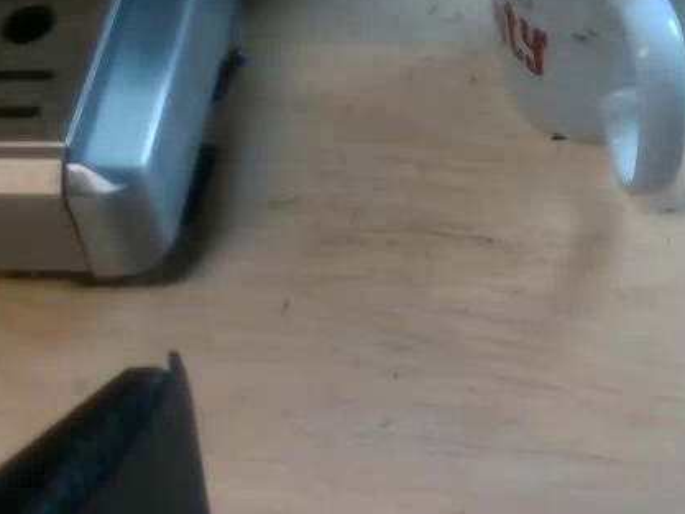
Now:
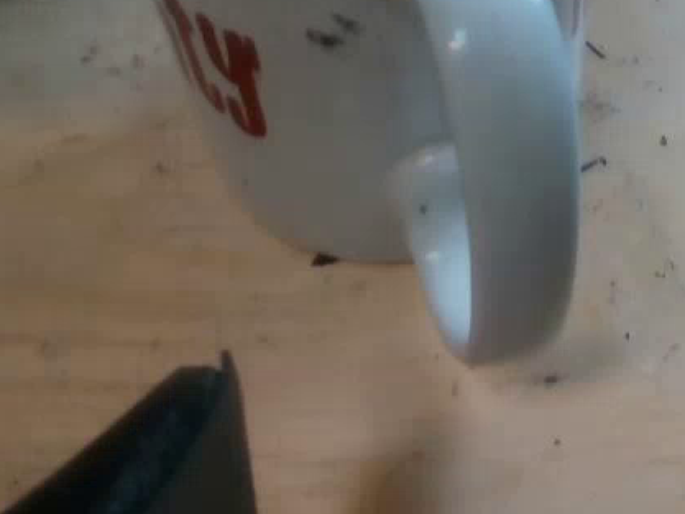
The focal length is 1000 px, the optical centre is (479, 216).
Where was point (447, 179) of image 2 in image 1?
[629, 104]
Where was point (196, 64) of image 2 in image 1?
[513, 37]
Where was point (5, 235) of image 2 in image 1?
[396, 109]
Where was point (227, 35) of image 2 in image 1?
[534, 30]
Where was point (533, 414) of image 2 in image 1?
[658, 224]
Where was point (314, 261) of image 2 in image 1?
[553, 138]
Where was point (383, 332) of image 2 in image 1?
[586, 177]
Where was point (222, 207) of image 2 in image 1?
[505, 105]
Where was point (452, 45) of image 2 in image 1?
[639, 54]
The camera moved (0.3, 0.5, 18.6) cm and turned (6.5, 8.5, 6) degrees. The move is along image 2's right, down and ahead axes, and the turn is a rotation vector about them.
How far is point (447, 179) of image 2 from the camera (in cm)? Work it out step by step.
Same point in image 1: (629, 104)
Lens distortion: small
Without the rotation = (629, 104) rotated by (-6.5, -8.5, -6) degrees = (473, 211)
Shift in y = 211 - 179 = 32 px
Pixels from centre = 211 - 216 = -5 px
Depth = (focal length * move down - pixels from centre * move ahead) / shift = (1000 * 0.5 - (-5) * 18.6) / 32 = (500 - (-93)) / 32 = 593 / 32 = 18.5 cm
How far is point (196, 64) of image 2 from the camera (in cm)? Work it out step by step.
Same point in image 1: (513, 37)
Lens distortion: small
Without the rotation = (513, 37) rotated by (-6.5, -8.5, -6) degrees = (352, 157)
Shift in x = 352 - 196 = 156 px
Pixels from centre = 352 - 479 = -127 px
Depth = (focal length * move right - pixels from centre * move ahead) / shift = (1000 * 0.3 - (-127) * 18.6) / 156 = (300 - (-2362.2)) / 156 = 2662.2 / 156 = 17.1 cm
